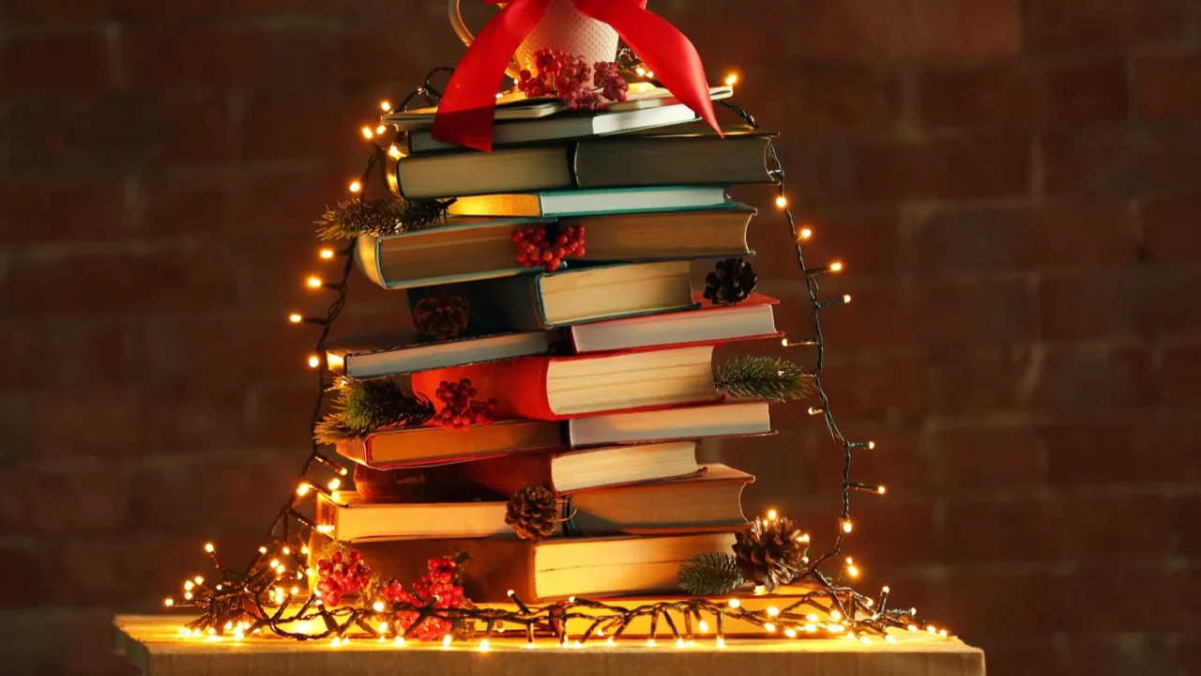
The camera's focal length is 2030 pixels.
Side to side, the width of the book tower located at (558, 358) is about 0.4 m.
Relative to the camera, the brown leather book located at (543, 564) sits at a depth of 1.4 m.
The distance between the lens and the book tower located at (558, 358) is 1.4 m.
In real life, the red book located at (586, 381) is about 0.2 m long.
